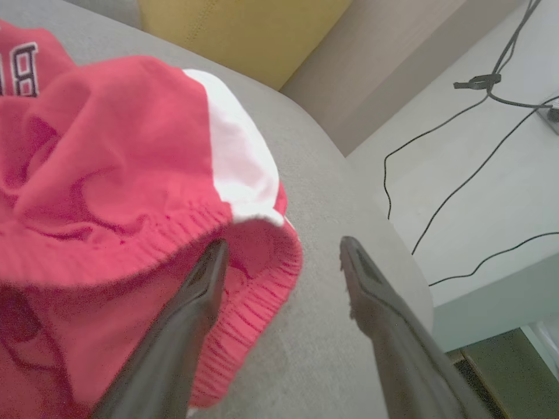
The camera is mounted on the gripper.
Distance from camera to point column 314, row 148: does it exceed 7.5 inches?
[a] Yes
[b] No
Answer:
a
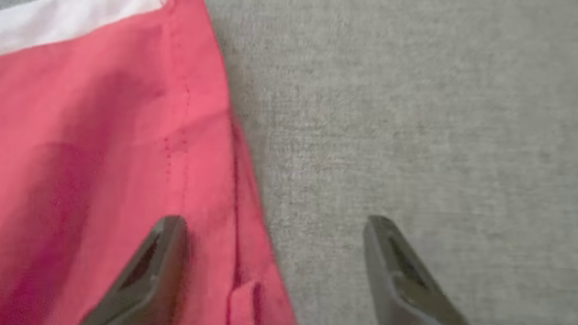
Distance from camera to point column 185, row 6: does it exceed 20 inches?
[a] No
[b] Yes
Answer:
a
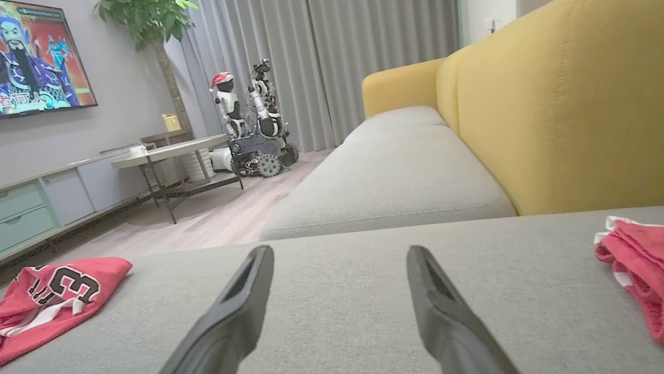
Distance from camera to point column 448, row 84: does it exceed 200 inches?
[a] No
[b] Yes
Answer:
a
